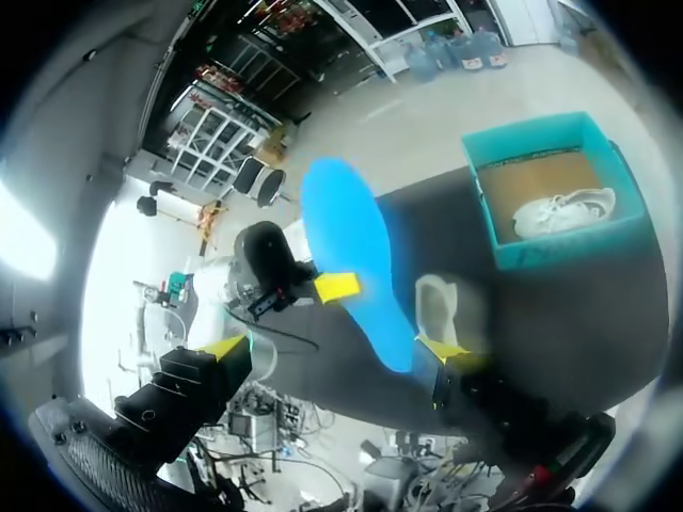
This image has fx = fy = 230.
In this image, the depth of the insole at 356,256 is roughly 0.20 m.
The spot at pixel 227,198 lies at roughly 4.44 m from the camera.
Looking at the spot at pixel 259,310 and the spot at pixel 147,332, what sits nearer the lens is the spot at pixel 259,310.
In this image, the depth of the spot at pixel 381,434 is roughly 1.12 m.
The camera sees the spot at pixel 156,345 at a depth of 2.92 m.
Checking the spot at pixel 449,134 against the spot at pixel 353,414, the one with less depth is the spot at pixel 353,414.
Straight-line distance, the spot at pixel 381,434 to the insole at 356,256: 1.50 m.
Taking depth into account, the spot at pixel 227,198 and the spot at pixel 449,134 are 4.45 m apart.
